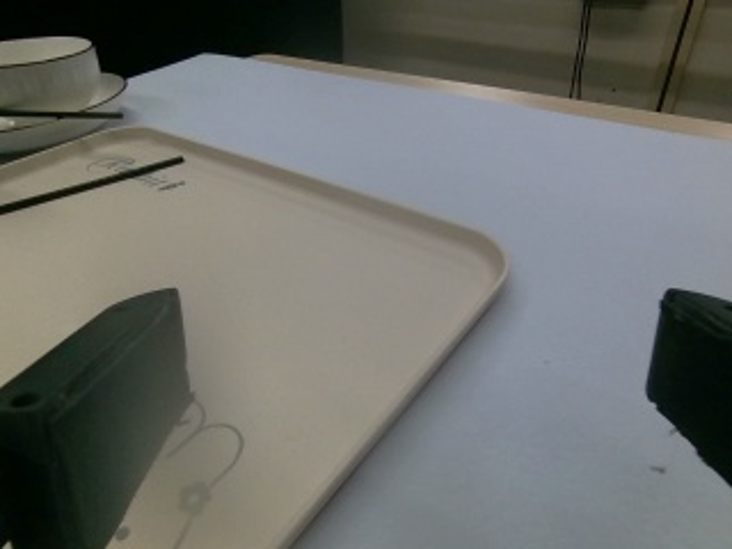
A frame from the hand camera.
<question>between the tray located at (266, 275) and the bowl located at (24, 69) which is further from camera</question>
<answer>Looks like the bowl.</answer>
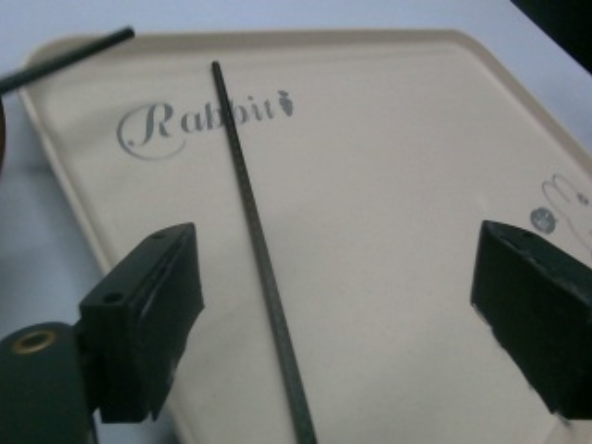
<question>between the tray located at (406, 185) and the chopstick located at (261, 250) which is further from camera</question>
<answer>Looks like the tray.</answer>
